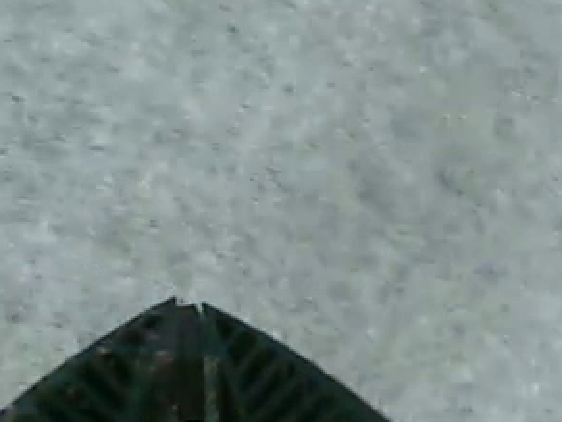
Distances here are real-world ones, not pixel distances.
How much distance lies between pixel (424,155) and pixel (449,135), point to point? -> 1.2 cm.
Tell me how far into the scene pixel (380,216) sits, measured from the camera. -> 28.1 cm.
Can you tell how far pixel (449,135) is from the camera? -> 29.0 cm.
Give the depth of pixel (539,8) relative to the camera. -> 30.2 cm.
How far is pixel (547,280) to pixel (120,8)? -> 17.6 cm.
